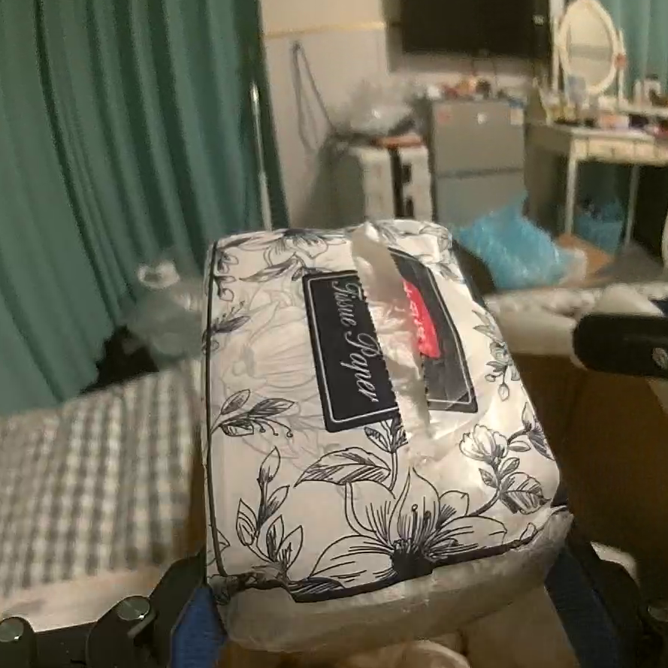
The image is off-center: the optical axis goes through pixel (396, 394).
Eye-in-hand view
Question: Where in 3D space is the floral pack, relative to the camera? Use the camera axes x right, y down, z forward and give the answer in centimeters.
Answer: (-0.3, 1.6, 9.5)

